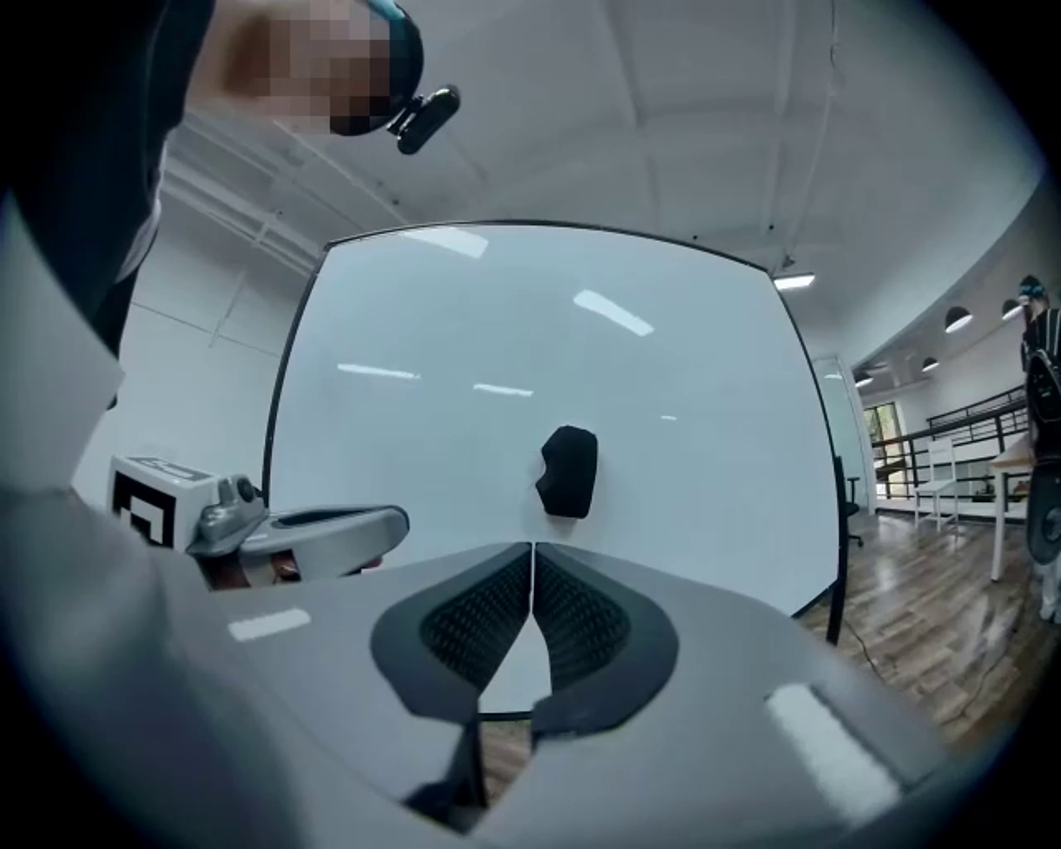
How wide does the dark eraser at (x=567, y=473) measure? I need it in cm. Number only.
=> 6.7
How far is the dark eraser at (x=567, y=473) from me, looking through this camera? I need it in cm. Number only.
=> 31.3
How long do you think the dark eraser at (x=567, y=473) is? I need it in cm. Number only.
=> 11.9
